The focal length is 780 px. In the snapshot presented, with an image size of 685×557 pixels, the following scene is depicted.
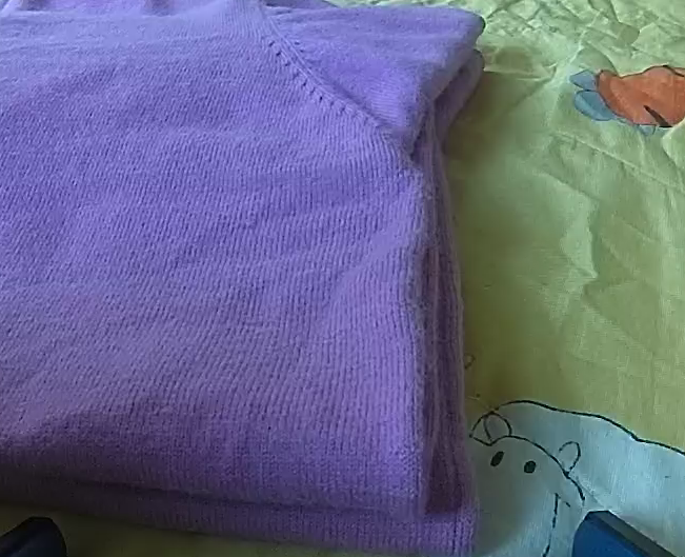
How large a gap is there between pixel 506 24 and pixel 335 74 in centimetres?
17.0

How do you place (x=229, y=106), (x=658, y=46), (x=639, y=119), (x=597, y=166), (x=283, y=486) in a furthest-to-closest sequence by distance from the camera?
(x=658, y=46) → (x=639, y=119) → (x=597, y=166) → (x=229, y=106) → (x=283, y=486)

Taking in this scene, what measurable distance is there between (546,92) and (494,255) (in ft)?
0.407

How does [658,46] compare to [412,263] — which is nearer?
[412,263]

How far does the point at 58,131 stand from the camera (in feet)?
0.714

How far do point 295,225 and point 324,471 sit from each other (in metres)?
0.070

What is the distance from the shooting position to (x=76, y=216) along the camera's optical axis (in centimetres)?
19.0

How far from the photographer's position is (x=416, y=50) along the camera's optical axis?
0.268 m

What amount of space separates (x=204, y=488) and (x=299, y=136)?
112 mm

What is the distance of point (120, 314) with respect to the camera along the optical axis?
0.528 feet

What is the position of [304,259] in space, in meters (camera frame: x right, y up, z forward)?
(-0.008, 0.004, 0.174)

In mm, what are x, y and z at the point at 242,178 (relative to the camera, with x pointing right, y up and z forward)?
(-26, 26, 202)

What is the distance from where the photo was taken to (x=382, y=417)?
133 mm

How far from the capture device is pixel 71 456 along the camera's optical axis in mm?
134

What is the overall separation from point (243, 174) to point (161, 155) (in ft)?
0.083

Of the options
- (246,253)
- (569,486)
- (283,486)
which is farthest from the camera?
(246,253)

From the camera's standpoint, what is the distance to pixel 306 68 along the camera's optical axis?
24.7cm

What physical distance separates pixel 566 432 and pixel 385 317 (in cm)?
5.0

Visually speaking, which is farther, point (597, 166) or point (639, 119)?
point (639, 119)

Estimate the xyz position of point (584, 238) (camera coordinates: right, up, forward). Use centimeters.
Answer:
(7.1, 1.2, 22.5)

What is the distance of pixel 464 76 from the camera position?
0.286 m

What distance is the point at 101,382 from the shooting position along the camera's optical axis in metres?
0.144
